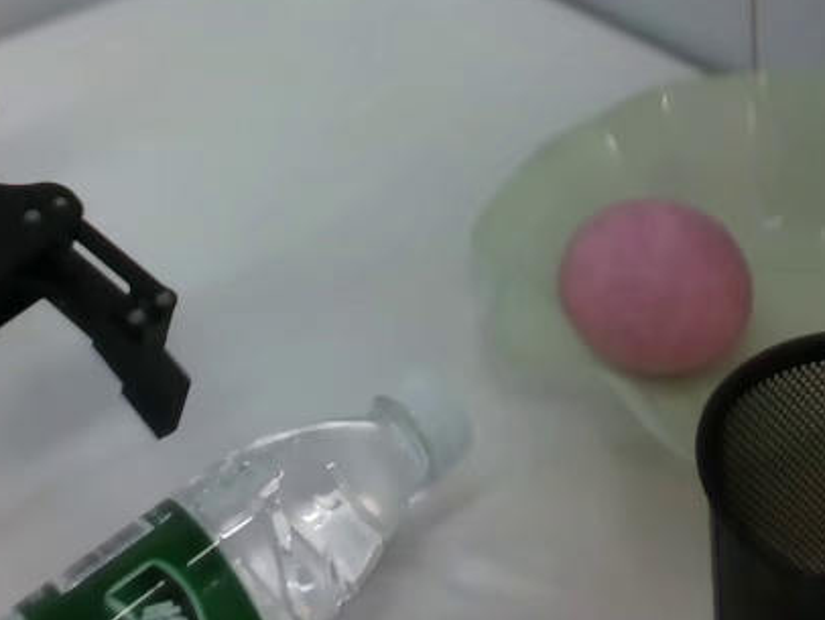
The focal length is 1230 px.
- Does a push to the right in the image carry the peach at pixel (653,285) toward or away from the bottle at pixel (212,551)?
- Away from
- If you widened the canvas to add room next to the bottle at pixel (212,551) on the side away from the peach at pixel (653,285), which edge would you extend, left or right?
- Left
